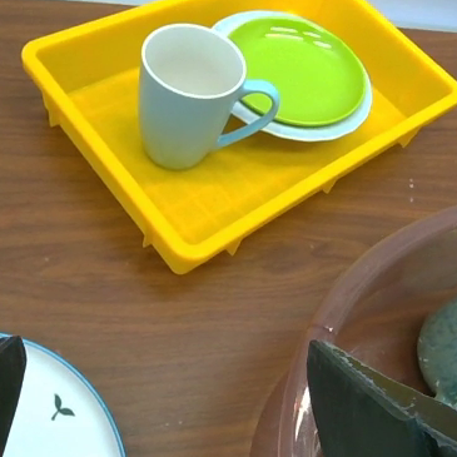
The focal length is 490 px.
Do you think the mug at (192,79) is too wide for the gripper fingers if they open to 20 centimeters?

no

left or right: which way must the lime-green plate at (312,66) shift to be centred horizontally in the frame?

left

The mug: which way does the lime-green plate at (312,66) have to move to get there, right or left?

left

